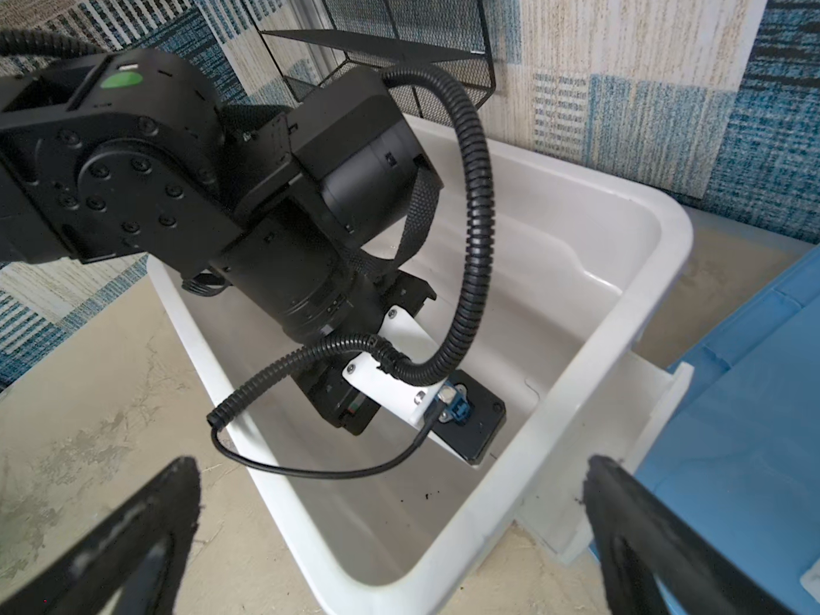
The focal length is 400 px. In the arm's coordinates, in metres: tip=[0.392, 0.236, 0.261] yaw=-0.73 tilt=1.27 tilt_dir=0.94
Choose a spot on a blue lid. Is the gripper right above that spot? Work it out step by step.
Blue lid: at (803, 458)
Where the gripper would land: (445, 551)
Error right in the image ~ 0.209 m
Error up in the image ~ 0.061 m
Image right, in the arm's axes = (cos(yaw), sin(yaw)) = (cos(-0.73), sin(-0.73)) = (0.745, -0.667)
Image up, in the arm's axes = (-sin(yaw), cos(yaw)) = (0.667, 0.745)
Move = error right * image right + error up * image up = 0.209 * (0.745, -0.667) + 0.061 * (0.667, 0.745) = (0.196, -0.094) m
New position = tip + move = (0.392, 0.236) + (0.196, -0.094) = (0.588, 0.142) m
Distance to move = sqrt(0.196**2 + (-0.094)**2) = 0.217 m
Lined up (within 0.02 m)? 0.217 >= 0.02, so no
